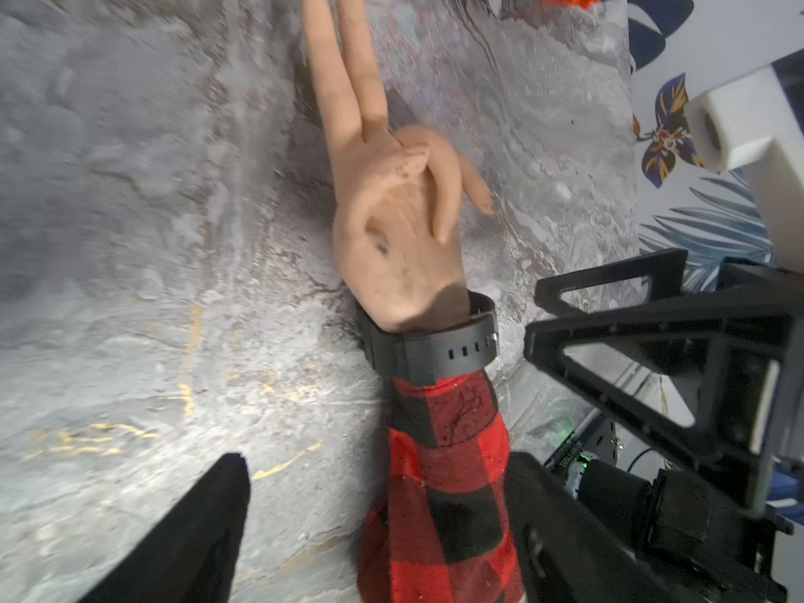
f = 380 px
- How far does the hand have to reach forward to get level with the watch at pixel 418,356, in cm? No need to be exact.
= 8
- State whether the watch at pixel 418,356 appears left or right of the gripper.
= right
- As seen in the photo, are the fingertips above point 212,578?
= yes
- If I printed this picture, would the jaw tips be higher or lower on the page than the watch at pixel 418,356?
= lower
